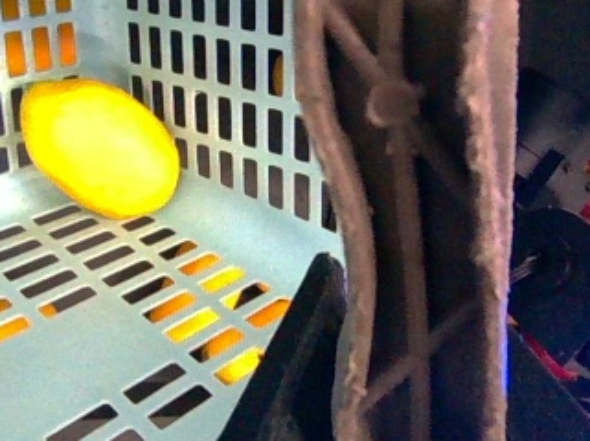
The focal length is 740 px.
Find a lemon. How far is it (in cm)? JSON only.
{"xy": [100, 146], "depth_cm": 32.1}
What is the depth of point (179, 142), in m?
0.35
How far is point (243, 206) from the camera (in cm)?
32.5
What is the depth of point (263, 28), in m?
0.29
